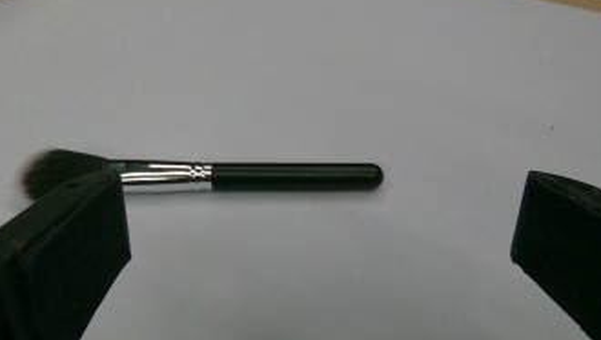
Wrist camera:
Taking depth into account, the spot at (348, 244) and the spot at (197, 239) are 61 millimetres apart.
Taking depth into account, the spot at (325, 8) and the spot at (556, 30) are 170 millimetres apart.
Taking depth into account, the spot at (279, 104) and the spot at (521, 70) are 160 millimetres apart.
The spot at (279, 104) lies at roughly 218 millimetres from the camera.
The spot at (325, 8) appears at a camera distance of 298 millimetres.
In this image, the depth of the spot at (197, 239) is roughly 157 millimetres.
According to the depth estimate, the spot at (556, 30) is 296 millimetres from the camera.
